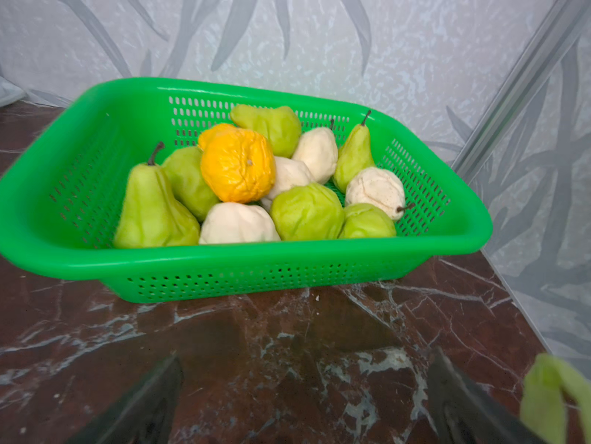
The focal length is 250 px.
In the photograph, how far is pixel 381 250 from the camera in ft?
0.577

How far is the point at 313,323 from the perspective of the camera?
0.231 meters

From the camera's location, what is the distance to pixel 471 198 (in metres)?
0.240

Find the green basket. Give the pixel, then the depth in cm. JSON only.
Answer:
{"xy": [224, 265], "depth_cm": 15.0}

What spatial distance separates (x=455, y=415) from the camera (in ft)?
0.250

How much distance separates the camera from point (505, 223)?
39.7 centimetres

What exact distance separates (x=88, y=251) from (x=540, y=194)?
0.515m

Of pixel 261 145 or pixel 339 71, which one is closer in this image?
pixel 261 145

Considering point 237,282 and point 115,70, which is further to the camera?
point 115,70

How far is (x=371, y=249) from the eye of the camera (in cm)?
17.4

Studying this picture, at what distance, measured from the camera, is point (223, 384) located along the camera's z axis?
0.611 ft

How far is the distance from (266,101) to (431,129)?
0.312 meters

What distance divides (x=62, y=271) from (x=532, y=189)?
530 millimetres

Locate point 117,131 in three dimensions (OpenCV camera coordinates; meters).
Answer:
(-0.191, -0.091, 0.273)

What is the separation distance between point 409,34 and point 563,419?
0.452 m

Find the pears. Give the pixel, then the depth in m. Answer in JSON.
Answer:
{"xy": [308, 211], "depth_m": 0.224}

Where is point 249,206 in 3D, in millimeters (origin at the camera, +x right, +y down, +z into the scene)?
(-40, -12, 215)

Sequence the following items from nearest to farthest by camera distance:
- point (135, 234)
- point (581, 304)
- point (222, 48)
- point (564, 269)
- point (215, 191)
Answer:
point (135, 234) < point (215, 191) < point (581, 304) < point (564, 269) < point (222, 48)

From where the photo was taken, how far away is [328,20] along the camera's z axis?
36.1 centimetres
